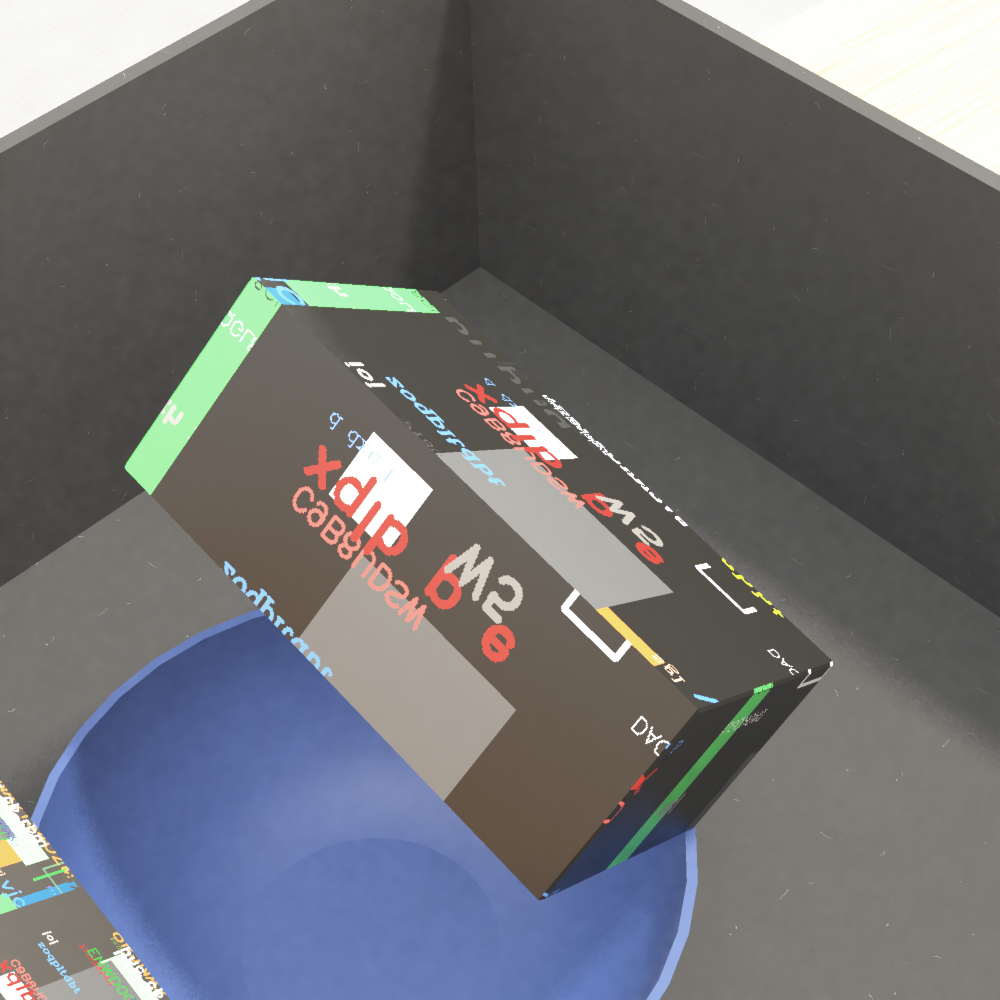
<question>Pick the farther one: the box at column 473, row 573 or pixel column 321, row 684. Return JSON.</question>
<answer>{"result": "pixel column 321, row 684"}</answer>
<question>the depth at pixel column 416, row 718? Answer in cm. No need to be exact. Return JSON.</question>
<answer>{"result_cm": 54}</answer>
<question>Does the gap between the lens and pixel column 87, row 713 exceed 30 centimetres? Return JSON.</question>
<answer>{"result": true}</answer>
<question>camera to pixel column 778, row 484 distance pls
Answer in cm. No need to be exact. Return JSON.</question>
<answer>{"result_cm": 77}</answer>
